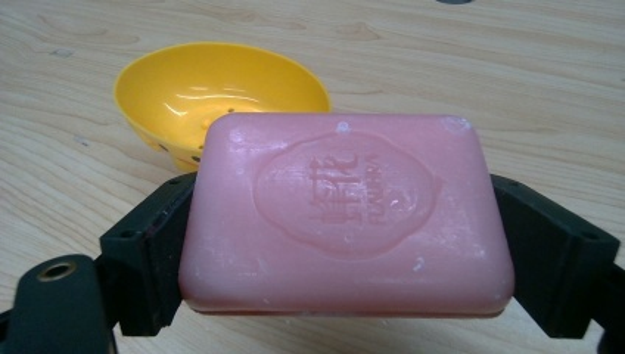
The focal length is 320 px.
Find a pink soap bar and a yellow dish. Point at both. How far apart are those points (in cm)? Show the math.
Pink soap bar: at (347, 221), depth ≈ 7.3 cm
Yellow dish: at (223, 92), depth ≈ 20.3 cm
Offset in the image plane ≈ 9.0 cm
Depth offset = 20.3 − 7.3 = 13.0 cm
Distance = √(offset in the image plane² + depth offset²) = √(9.0² + 13.0²) = 15.8 cm
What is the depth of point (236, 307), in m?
0.070
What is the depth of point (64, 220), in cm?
19.9
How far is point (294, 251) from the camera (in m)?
0.070
